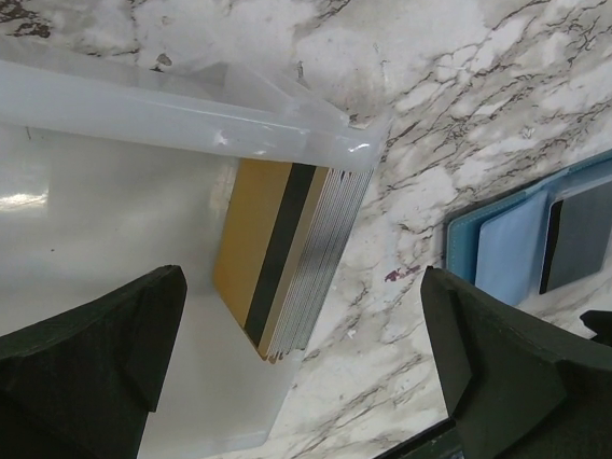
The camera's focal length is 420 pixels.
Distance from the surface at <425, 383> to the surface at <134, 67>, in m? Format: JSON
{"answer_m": 0.308}
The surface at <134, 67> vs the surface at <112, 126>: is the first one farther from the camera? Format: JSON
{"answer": true}
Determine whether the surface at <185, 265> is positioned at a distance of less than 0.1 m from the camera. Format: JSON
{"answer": false}
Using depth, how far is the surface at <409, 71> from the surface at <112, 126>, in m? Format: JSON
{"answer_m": 0.147}
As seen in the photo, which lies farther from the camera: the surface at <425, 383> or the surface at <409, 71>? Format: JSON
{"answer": "surface at <425, 383>"}
